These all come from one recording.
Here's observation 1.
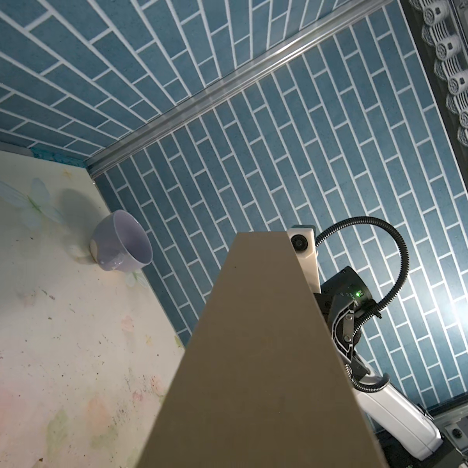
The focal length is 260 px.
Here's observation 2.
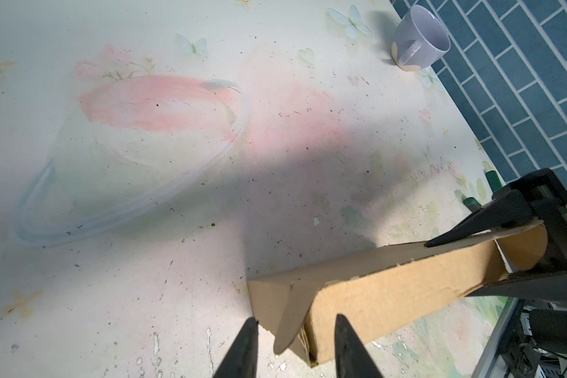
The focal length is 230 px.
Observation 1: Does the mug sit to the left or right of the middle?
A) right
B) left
B
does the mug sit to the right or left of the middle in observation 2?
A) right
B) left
A
